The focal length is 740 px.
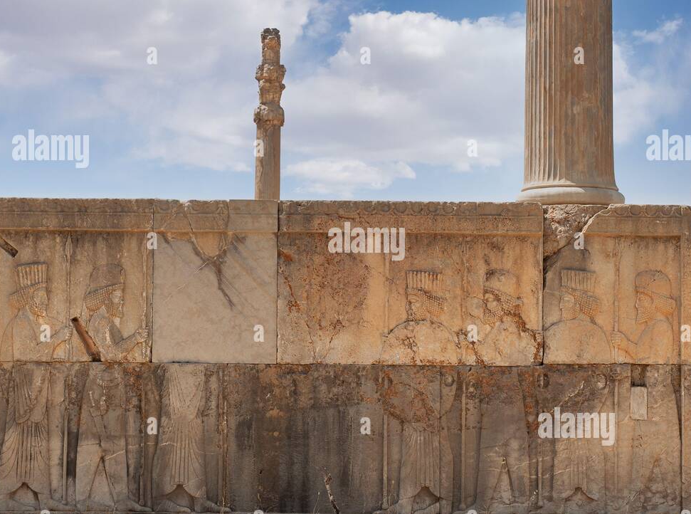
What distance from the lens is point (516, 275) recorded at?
18.6 feet

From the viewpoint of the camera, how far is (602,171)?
7.02m

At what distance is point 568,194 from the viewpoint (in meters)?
6.87

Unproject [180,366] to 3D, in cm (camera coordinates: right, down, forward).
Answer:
(-126, 84, 565)

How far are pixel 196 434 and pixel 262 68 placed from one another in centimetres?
763

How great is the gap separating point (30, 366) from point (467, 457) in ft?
11.2

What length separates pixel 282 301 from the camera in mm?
5689

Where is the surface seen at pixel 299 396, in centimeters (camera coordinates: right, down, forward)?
(-35, 106, 560)

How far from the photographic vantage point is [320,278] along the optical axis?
5.69m

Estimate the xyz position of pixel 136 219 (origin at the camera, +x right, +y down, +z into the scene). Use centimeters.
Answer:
(-159, -28, 569)

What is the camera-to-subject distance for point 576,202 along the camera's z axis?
6878mm

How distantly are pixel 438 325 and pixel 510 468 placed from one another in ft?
3.96

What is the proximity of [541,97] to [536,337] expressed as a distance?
8.83ft

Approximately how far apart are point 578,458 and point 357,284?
2145 millimetres

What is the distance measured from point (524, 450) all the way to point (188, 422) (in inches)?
101

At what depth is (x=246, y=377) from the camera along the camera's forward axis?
5632 millimetres

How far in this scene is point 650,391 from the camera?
558cm

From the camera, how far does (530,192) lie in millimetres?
7114
